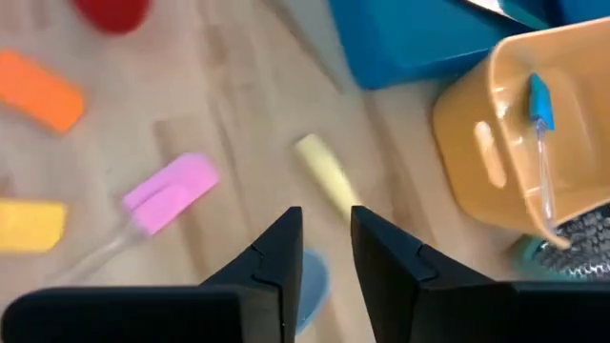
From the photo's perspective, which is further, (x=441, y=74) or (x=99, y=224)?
(x=441, y=74)

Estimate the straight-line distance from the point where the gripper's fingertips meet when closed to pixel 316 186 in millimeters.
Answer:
133

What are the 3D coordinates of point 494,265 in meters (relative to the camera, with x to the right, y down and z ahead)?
(0.168, 0.085, 0.272)

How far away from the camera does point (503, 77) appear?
289mm

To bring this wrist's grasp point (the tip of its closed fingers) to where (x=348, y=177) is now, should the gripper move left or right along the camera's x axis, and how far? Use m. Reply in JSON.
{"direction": "right", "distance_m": 0.025}

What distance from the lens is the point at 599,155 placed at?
0.994 ft

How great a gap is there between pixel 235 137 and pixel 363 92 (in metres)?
0.114

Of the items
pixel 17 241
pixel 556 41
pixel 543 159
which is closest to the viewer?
pixel 17 241

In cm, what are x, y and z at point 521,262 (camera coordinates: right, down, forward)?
(19.2, 8.2, 27.0)

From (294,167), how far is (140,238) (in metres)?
0.118

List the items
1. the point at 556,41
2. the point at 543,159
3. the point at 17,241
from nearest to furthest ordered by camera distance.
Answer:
the point at 17,241, the point at 556,41, the point at 543,159

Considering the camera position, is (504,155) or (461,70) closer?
(504,155)

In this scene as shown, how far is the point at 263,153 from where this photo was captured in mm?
235

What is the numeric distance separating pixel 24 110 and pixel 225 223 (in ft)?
0.478

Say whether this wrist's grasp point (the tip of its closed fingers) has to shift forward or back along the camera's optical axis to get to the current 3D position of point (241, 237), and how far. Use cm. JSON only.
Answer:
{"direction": "forward", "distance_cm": 11.4}

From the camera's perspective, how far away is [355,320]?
0.236 meters

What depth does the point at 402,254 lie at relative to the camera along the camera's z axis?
71 millimetres

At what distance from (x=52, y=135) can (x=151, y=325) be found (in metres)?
0.226

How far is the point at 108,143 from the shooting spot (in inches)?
8.25

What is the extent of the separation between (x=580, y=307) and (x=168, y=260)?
0.219 meters

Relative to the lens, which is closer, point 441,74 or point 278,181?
point 278,181

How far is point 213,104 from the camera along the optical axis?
231 millimetres

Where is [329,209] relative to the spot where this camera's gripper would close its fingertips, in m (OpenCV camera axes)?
(0.009, 0.013, 0.133)

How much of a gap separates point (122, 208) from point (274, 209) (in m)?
0.103

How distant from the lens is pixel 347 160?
25.1cm

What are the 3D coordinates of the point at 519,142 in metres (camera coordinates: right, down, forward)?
(0.207, -0.025, 0.294)

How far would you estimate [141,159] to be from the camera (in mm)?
214
